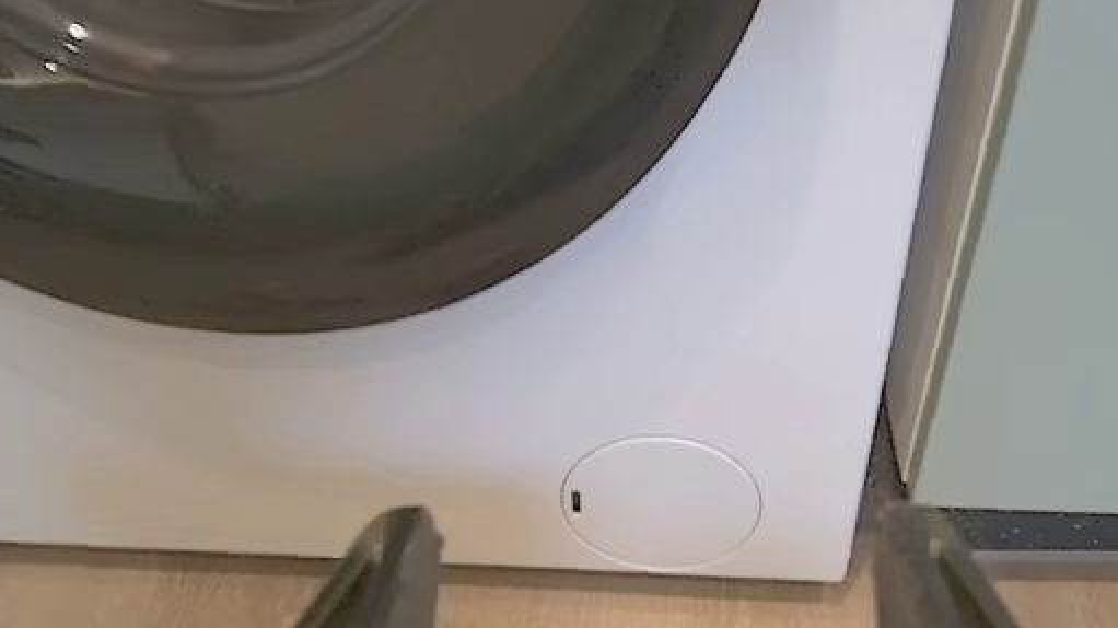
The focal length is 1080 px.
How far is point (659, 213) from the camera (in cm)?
48.3
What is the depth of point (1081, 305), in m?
0.53
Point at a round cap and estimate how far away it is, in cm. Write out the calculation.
Location: (664, 502)
Opposite edges: (565, 505), (760, 505)
Apparent size = 760 − 565 = 195 px
Physical size ≈ 11.0 cm
Distance = focal length × physical size ÷ apparent size = 1080 × 11.0 ÷ 195 = 60.9 cm
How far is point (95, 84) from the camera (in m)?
0.45
